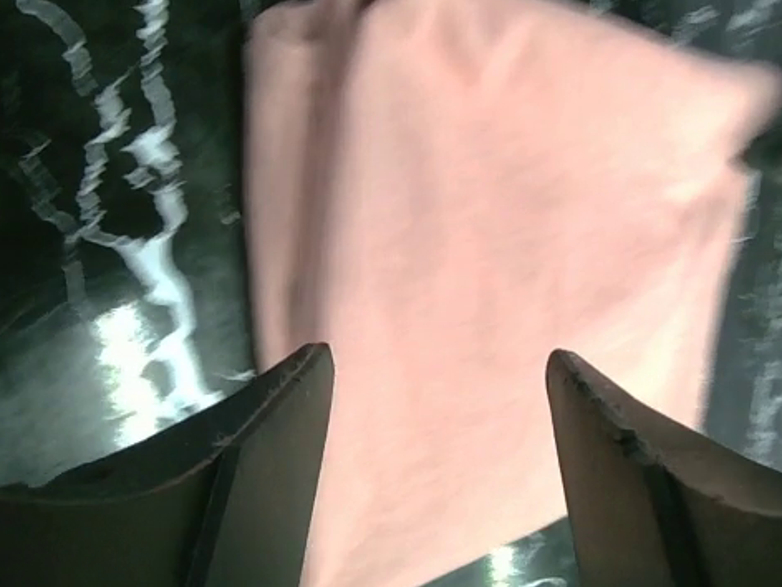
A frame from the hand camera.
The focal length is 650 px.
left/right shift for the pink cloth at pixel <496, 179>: Right 0.02 meters.
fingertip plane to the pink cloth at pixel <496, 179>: 0.09 meters.
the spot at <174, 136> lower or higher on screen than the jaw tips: Higher.
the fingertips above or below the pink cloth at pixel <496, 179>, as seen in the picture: Below.
